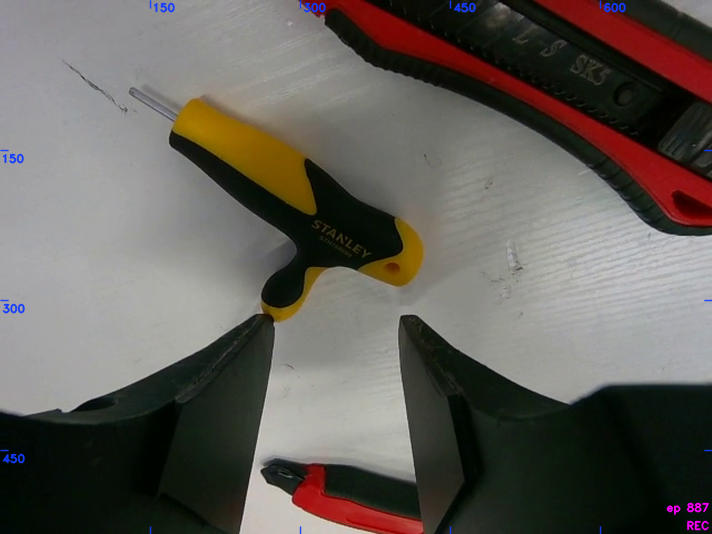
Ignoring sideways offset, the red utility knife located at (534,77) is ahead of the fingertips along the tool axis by 12 millimetres.
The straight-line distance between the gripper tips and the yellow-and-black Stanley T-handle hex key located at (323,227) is 42 millimetres.
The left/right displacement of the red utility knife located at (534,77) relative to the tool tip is 46 millimetres to the right.
